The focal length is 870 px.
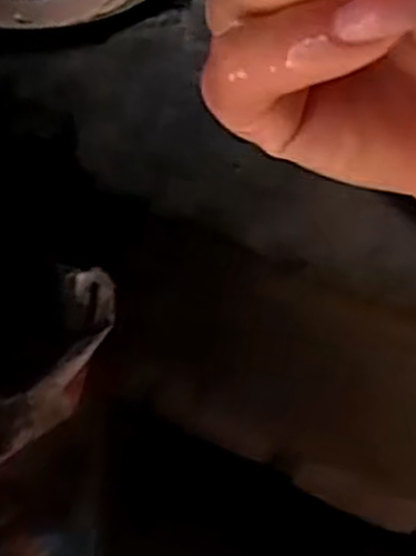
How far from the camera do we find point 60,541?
741 millimetres

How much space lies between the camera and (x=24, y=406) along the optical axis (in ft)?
2.163

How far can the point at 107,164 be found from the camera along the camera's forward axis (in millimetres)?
845

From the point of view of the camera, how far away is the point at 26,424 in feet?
2.181

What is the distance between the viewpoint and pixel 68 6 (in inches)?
43.72

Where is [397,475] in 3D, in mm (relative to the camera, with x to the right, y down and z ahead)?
(247, 256, 1172)

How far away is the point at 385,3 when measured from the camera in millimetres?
150

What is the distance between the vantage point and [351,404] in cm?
109.0

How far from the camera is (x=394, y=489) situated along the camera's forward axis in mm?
1199

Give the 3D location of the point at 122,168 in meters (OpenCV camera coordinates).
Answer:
(-0.085, -0.109, 0.849)

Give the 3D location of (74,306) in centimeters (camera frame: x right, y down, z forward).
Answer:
(-11.0, 2.3, 71.3)

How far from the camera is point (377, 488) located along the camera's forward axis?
1.207 metres
